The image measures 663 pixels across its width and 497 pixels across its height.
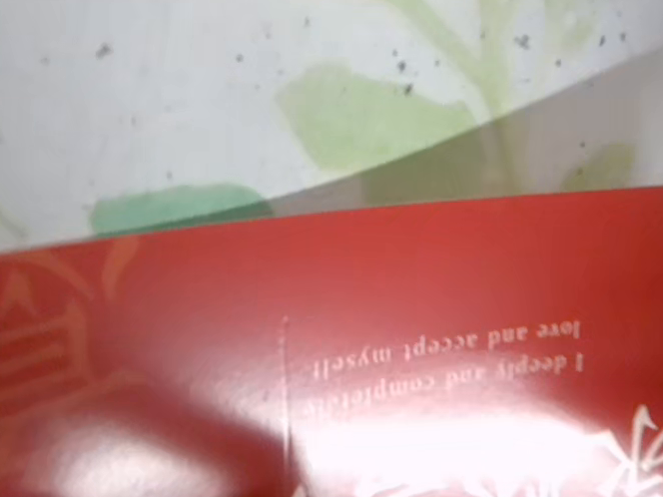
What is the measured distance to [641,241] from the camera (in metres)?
0.124

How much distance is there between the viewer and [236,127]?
90mm

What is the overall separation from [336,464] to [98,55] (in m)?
0.067

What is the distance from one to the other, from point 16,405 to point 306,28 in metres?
0.059

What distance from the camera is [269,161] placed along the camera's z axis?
0.307 ft

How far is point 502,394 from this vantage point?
117 mm

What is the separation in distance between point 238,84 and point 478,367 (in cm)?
5.9

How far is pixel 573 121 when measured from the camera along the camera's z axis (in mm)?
137

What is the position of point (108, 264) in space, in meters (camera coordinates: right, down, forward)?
(-0.028, 0.002, 0.081)

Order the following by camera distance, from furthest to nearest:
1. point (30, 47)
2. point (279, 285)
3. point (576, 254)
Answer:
point (576, 254), point (279, 285), point (30, 47)

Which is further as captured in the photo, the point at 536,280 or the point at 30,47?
the point at 536,280

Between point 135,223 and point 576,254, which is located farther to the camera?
point 576,254

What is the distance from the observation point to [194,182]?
8.7 cm

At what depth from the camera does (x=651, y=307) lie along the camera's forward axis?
12.6 centimetres

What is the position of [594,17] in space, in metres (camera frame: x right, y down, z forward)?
(0.052, -0.044, 0.136)

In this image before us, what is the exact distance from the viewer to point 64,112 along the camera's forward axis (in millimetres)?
75

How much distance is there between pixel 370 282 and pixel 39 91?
53 millimetres

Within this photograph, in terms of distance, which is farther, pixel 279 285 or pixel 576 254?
pixel 576 254

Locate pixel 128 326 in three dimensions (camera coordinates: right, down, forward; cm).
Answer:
(-2.6, 0.9, 8.4)

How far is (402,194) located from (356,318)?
0.021 metres

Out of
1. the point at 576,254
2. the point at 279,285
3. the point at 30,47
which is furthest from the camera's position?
the point at 576,254

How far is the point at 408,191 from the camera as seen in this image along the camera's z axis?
11.1 cm
